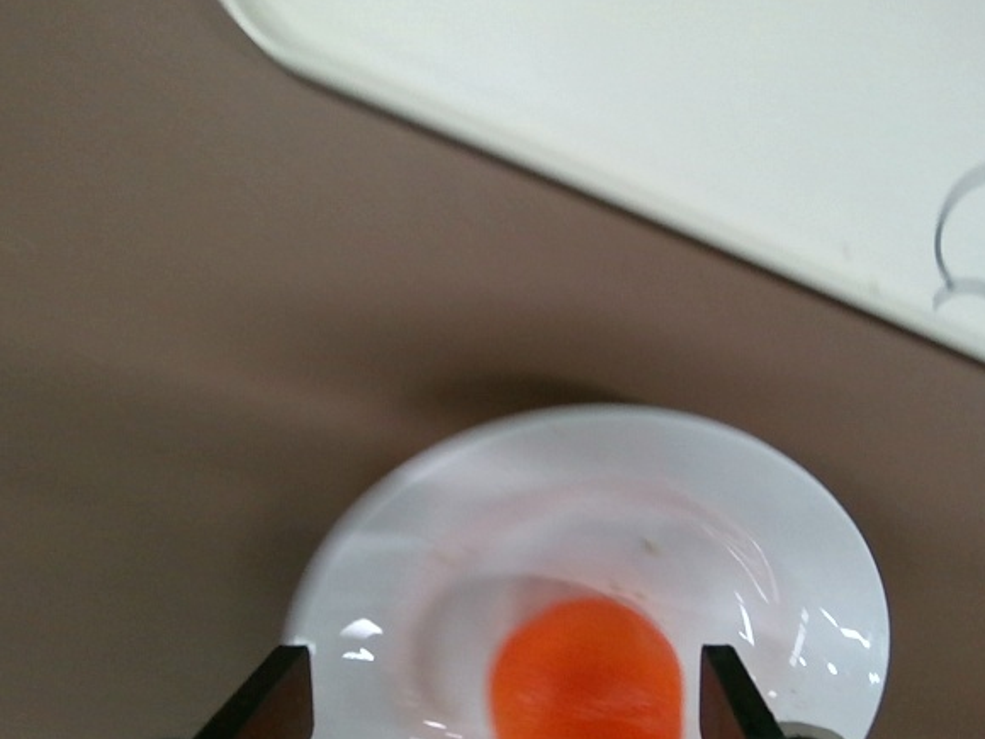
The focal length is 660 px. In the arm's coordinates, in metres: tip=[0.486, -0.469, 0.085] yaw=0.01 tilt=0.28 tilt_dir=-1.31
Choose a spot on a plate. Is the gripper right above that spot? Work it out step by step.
Plate: pixel (663, 512)
Going straight down, the gripper lands at: (504, 504)
Offset right in the picture ≈ 0.059 m
Offset up in the picture ≈ -0.007 m
Picture right, in the arm's axes = (cos(yaw), sin(yaw)) = (cos(0.01), sin(0.01)) = (1.000, 0.010)
Picture up, in the arm's axes = (-sin(yaw), cos(yaw)) = (-0.010, 1.000)
Move = offset right × picture right + offset up × picture up = 0.059 × (1.000, 0.010) + (-0.007) × (-0.010, 1.000) = (0.059, -0.006) m
New position = tip + move = (0.486, -0.469) + (0.059, -0.006) = (0.545, -0.475) m
Distance to move = √(0.059² + (-0.006)²) = 0.059 m
Lined up (within 0.02 m)? 0.059 ≥ 0.02, so no
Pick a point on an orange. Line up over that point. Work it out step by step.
Orange: pixel (586, 682)
Going straight down, the gripper lands at: (504, 504)
Offset right in the picture ≈ 0.026 m
Offset up in the picture ≈ -0.055 m
Picture right, in the arm's axes = (cos(yaw), sin(yaw)) = (cos(0.01), sin(0.01)) = (1.000, 0.010)
Picture up, in the arm's axes = (-sin(yaw), cos(yaw)) = (-0.010, 1.000)
Move = offset right × picture right + offset up × picture up = 0.026 × (1.000, 0.010) + (-0.055) × (-0.010, 1.000) = (0.027, -0.055) m
New position = tip + move = (0.486, -0.469) + (0.027, -0.055) = (0.513, -0.524) m
Distance to move = √(0.027² + (-0.055)²) = 0.061 m
Lined up before the move (within 0.02 m)? 0.061 ≥ 0.02, so no
